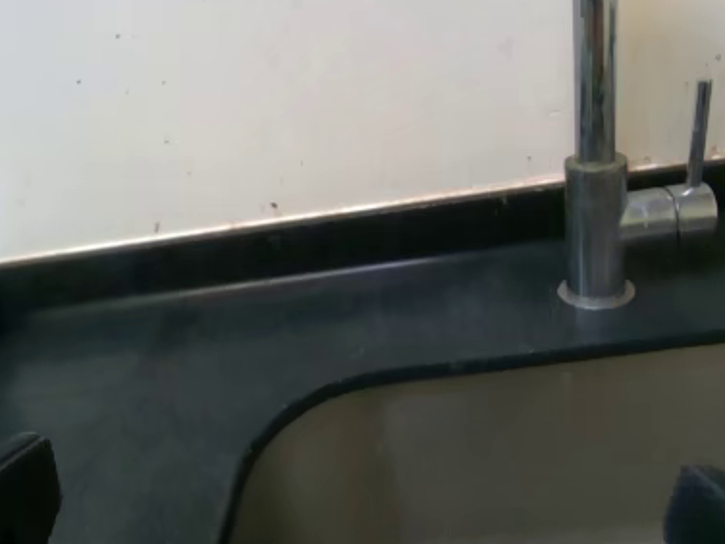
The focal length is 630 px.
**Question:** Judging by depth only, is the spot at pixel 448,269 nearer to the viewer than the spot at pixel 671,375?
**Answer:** no

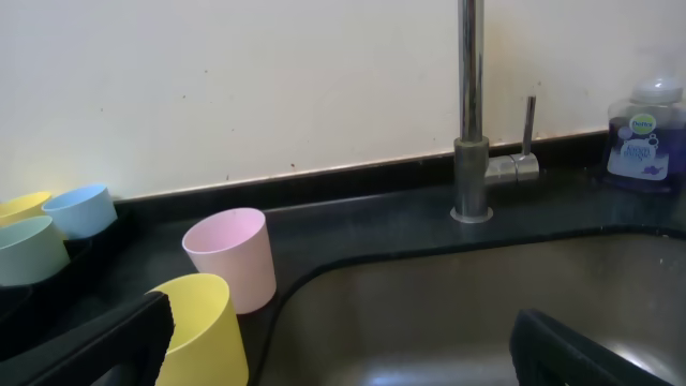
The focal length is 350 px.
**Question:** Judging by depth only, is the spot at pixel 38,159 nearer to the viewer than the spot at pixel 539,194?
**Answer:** no

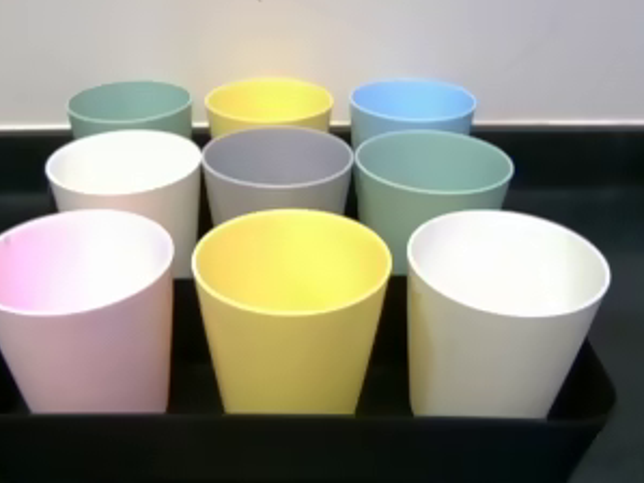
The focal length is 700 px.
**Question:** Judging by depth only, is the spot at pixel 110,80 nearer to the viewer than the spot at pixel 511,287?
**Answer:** no

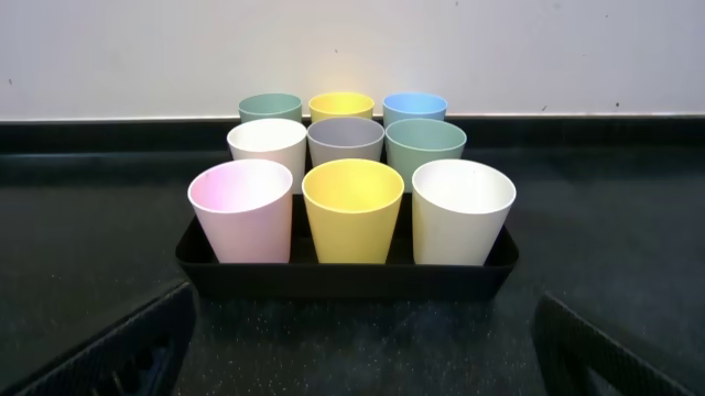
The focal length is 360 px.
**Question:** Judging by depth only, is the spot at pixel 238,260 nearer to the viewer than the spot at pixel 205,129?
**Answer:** yes

